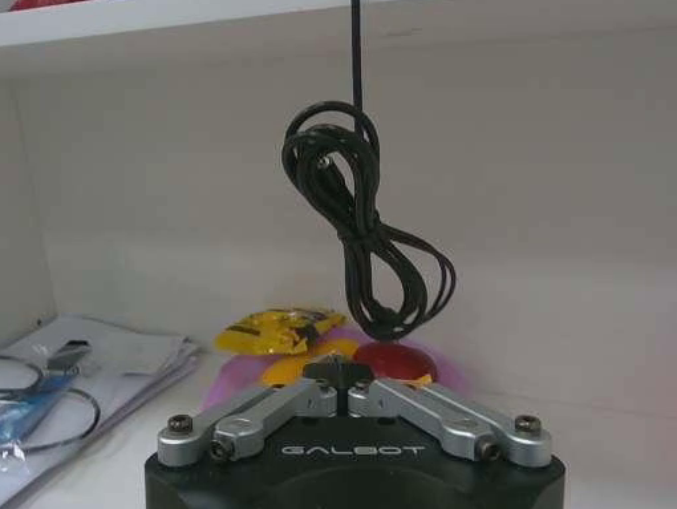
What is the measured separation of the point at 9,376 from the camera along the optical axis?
1.629 feet

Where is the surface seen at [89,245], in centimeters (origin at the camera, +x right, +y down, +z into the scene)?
(-31.0, -1.2, 62.9)

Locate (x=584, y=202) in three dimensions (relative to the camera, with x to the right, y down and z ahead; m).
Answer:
(0.206, -0.043, 0.445)

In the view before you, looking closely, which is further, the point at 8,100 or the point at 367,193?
the point at 8,100

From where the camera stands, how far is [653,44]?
15.65 inches

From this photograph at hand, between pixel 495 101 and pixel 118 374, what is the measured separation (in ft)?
1.46

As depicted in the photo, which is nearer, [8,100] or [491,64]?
[491,64]

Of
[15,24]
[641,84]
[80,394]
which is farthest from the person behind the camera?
[80,394]

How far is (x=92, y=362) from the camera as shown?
1.776 ft

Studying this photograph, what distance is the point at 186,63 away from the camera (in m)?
0.47

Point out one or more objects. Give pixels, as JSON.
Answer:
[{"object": "coiled black cable", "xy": [363, 229]}]

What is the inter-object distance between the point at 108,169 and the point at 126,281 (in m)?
0.14

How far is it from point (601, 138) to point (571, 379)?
0.22 meters

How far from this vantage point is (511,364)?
50.5cm

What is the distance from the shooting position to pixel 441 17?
28.2cm

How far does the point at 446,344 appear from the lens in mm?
520

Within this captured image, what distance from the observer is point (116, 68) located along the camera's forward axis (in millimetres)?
491

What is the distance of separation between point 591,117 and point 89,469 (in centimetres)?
50.0
